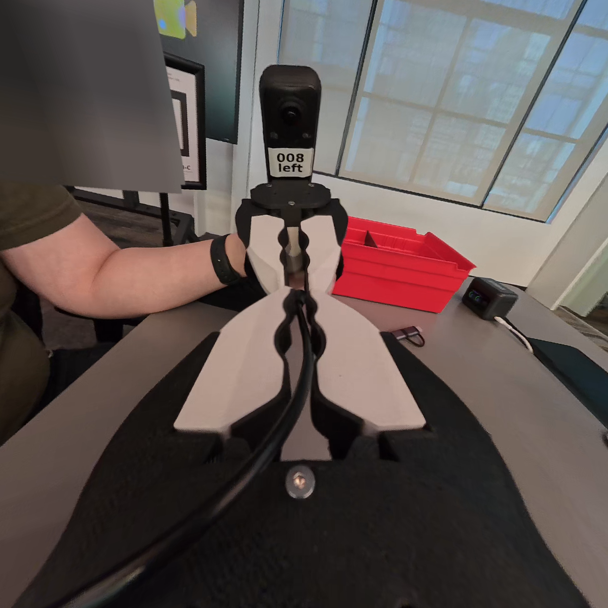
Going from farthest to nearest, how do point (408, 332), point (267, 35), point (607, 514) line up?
point (267, 35)
point (408, 332)
point (607, 514)

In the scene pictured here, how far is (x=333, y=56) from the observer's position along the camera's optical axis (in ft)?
7.190

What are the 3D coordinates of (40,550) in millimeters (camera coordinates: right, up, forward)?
(-150, -140, 145)

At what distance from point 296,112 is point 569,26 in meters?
3.432

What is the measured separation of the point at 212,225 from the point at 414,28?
2.419m

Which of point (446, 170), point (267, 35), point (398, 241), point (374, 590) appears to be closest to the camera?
point (374, 590)

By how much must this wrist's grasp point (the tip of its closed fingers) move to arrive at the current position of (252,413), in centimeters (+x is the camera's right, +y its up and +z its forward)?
(-1.2, -3.5, -7.8)

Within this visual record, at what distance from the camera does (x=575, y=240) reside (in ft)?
8.328

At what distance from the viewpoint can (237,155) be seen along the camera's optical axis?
7.407ft

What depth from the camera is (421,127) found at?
2391mm

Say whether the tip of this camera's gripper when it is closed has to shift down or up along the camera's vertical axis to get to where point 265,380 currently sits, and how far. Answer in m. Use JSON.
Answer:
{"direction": "down", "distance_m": 0.030}

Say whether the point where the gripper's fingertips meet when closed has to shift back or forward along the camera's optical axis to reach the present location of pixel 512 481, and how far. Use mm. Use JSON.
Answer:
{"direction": "back", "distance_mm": 91}

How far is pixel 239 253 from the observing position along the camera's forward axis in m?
0.306

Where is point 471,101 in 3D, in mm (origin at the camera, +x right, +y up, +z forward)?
(1489, 1808, 2273)

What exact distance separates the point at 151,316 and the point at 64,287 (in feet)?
0.318

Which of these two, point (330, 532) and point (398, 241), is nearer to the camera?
point (330, 532)

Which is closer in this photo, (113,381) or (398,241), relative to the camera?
(113,381)

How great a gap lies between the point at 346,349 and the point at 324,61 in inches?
118.28

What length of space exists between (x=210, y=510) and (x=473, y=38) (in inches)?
130.23

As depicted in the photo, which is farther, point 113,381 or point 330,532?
point 113,381

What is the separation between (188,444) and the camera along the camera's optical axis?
0.060m

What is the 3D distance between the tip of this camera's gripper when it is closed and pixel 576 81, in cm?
358.3

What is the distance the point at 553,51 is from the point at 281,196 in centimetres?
339.1

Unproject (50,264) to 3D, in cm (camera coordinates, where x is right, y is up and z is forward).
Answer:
(-28.4, 4.4, 28.6)

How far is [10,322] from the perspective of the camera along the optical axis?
306 mm

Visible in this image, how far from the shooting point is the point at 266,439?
2.59 inches

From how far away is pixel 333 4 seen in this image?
2.042 metres
